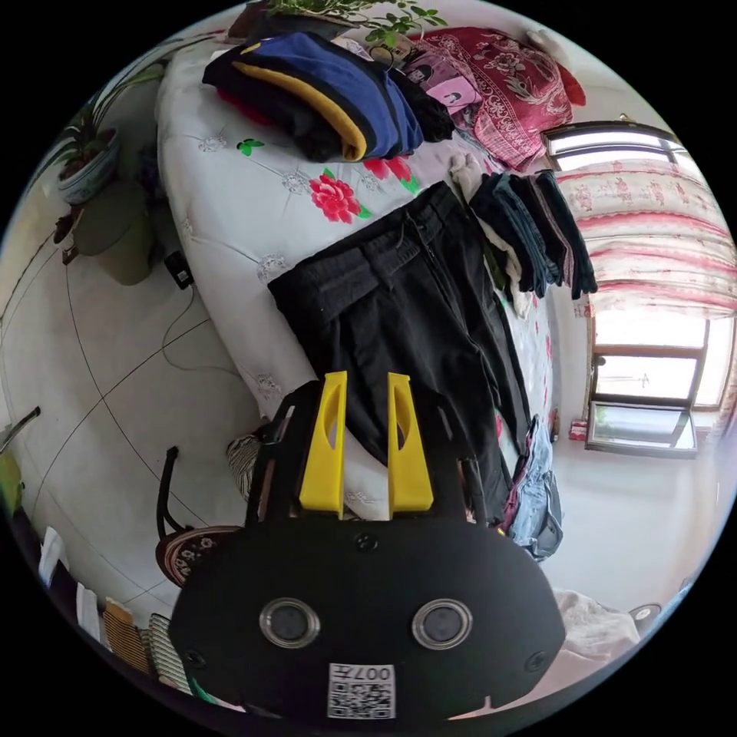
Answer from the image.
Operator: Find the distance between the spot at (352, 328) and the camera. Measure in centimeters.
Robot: 23.0
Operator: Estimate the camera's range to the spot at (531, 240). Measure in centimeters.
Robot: 42.7
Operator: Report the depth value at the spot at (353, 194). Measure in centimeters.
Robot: 25.3
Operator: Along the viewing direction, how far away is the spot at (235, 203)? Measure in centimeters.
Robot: 15.9
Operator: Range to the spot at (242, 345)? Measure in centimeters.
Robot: 20.5
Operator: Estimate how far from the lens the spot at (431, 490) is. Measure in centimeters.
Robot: 6.4
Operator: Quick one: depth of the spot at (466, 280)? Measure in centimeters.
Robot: 36.7
